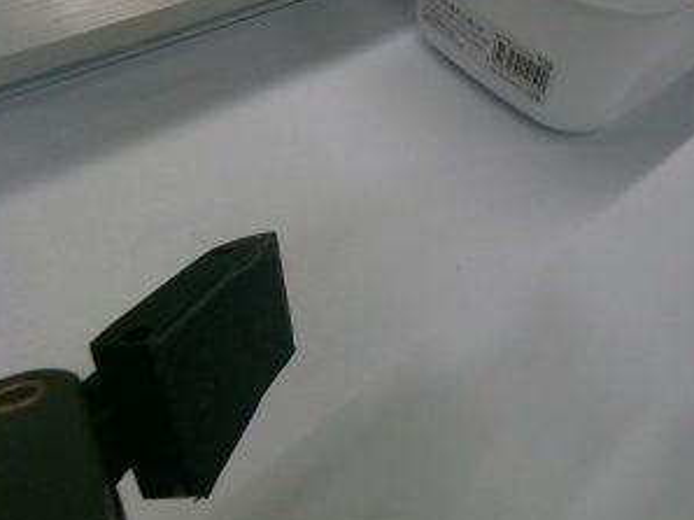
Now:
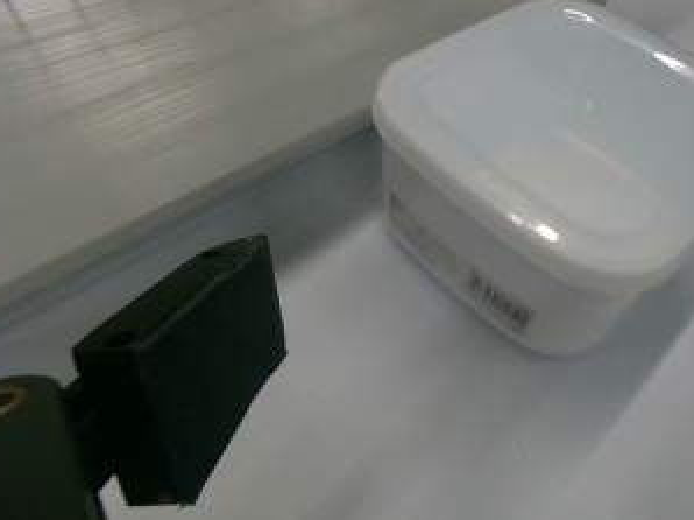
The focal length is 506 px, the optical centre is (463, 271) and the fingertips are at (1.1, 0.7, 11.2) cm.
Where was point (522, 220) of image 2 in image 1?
out of view
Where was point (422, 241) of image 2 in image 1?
[452, 23]
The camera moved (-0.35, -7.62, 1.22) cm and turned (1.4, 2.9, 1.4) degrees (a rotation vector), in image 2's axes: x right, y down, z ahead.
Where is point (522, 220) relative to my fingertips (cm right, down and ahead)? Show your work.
In image 1: out of view, so can't triangulate
Depth ~ 13.8 cm
Right of the camera = (x - centre x) * depth / focal length = (522 - 463) * 13.8 / 506 = 1.6 cm
Down from the camera = (y - centre y) * depth / focal length = (220 - 271) * 13.8 / 506 = -1.4 cm
Offset = (right, down, depth) - fingertips = (1.6, -1.4, 13.8) - (1.1, 0.7, 11.2) = (0.5, -2.1, 2.6) cm
Would closing now pinch that exact spot? no
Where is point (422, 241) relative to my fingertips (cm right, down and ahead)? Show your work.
In image 1: (452, 23)
Lens distortion: small
With the camera's turn undone = (452, 23) rotated by (-1.4, -2.9, -1.4) degrees = (421, 38)
Disparity in y = 38 - 241 = -203 px
Pixels from centre = 38 - 271 = -233 px
Depth = (focal length * move down - pixels from centre * move ahead) / disparity = (506 * (-7.62) - (-233) * 1.22) / (-203) = (-3855.72 - (-284.26)) / (-203) = -3571.46 / (-203) = 17.6 cm
Right of the camera = (x - centre x) * depth / focal length = (422 - 463) * 17.6 / 506 = -1.4 cm
Down from the camera = (y - centre y) * depth / focal length = (241 - 271) * 17.6 / 506 = -1.0 cm
Offset = (right, down, depth) - fingertips = (-1.4, -1.0, 17.6) - (1.1, 0.7, 11.2) = (-2.5, -1.7, 6.4) cm
Would closing now pinch that exact spot? no
